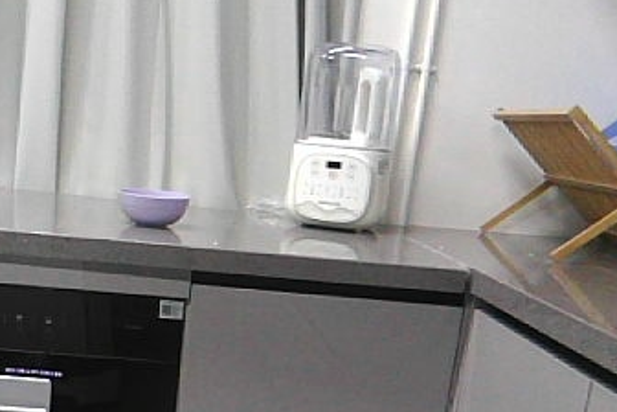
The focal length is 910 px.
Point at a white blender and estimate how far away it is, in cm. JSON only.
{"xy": [342, 155], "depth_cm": 180.5}
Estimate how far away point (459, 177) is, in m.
2.072
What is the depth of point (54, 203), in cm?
183.0
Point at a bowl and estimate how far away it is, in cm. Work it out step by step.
Pixel: (151, 206)
Edges: (122, 207), (186, 207)
Apparent span = 186 - 122 = 64 px
Actual span ≈ 11.4 cm
Distance from the camera = focal length * actual span / apparent span = 910 * 11.4 / 64 = 162.1 cm
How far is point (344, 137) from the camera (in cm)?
187.7
